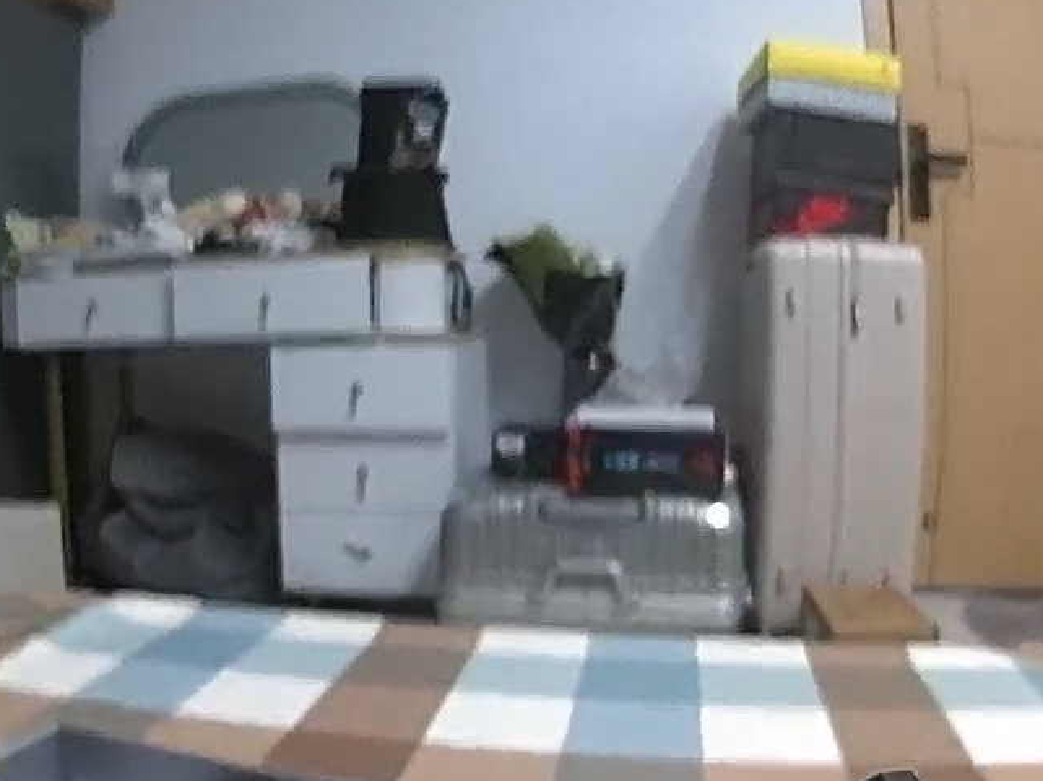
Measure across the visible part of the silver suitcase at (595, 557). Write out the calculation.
Real size ≈ 46.3 cm
Edge pixels: (442, 553), (744, 561)
Size in the image = √((744 − 442)² + (561 − 553)²) = 302 px
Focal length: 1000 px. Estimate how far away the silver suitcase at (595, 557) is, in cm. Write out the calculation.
Depth = focal length × real size ÷ size in the image = 1000 × 46.3 ÷ 302 = 153.3 cm
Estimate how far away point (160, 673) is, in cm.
52.9
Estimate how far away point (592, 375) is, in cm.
198.0
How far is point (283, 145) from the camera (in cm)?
213.5
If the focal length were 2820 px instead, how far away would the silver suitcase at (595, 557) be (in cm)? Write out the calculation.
Depth = focal length × real size ÷ size in the image = 2820 × 46.3 ÷ 302 = 432.3 cm
